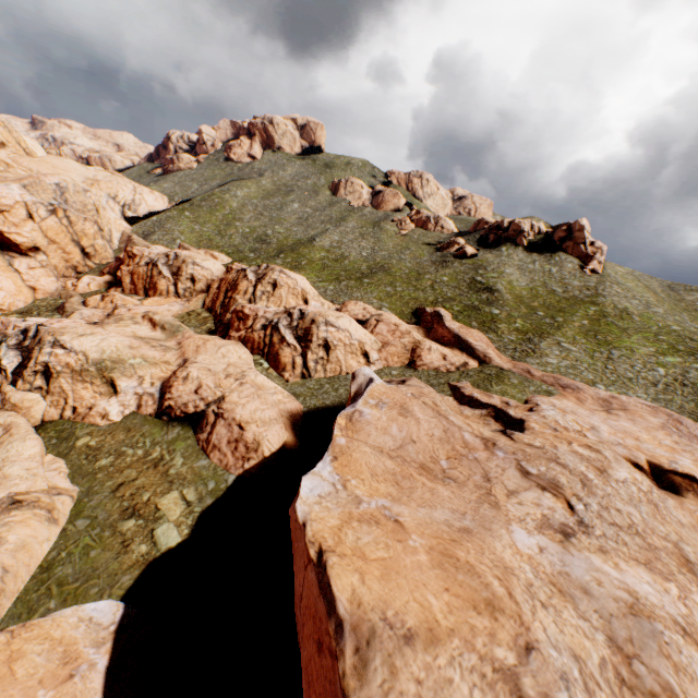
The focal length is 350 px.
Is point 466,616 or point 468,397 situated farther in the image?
point 468,397

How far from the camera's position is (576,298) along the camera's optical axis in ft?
186

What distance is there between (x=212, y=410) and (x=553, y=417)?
27928 millimetres

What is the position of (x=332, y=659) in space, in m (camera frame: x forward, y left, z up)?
(9.73, 0.47, -8.65)

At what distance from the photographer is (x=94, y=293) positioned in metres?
57.2

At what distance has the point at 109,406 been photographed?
31969mm

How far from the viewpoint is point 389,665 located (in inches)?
368

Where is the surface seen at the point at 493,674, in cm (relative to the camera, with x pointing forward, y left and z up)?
(999, -414, -932)

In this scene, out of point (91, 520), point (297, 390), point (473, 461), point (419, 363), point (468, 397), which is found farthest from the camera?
point (419, 363)

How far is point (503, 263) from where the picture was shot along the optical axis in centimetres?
6781

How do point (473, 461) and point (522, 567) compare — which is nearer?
point (522, 567)

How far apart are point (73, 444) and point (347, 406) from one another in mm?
23034

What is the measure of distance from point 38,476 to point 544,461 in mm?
33355

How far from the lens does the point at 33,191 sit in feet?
186

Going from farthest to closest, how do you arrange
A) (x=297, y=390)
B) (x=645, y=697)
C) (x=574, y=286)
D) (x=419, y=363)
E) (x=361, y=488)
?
1. (x=574, y=286)
2. (x=419, y=363)
3. (x=297, y=390)
4. (x=361, y=488)
5. (x=645, y=697)

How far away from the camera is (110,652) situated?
16.0 meters

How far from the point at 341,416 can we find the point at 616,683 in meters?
16.7

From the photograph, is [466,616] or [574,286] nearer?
[466,616]

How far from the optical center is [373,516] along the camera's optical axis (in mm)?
15469

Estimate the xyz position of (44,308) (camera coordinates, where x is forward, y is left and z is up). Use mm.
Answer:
(51875, 45310, 6079)

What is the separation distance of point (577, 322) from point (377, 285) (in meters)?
31.2

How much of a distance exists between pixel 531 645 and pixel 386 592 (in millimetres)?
4581

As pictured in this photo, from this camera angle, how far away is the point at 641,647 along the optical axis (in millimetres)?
12203
